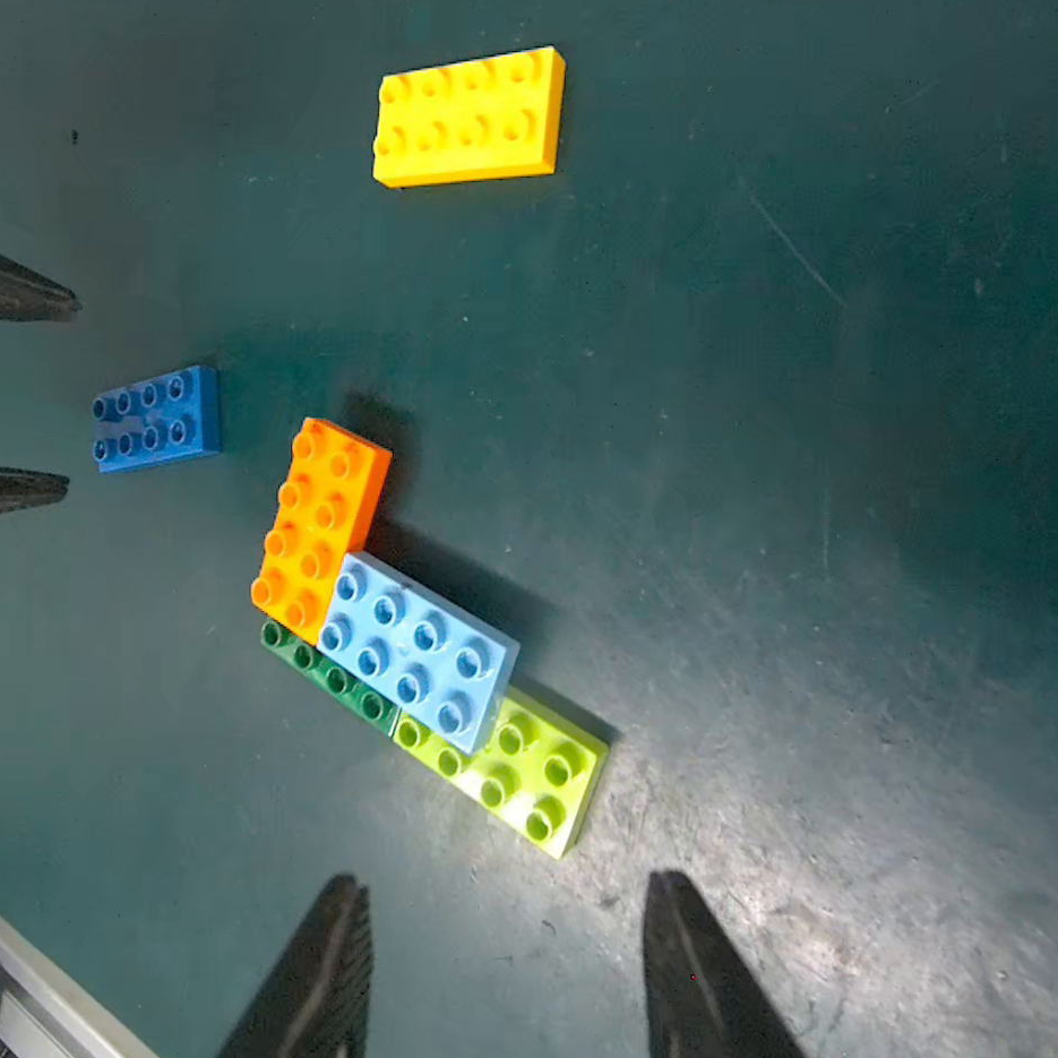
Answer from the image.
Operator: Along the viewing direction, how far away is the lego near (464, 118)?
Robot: Approximately 24.4 centimetres.
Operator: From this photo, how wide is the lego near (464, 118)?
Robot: Just about 3.6 centimetres.
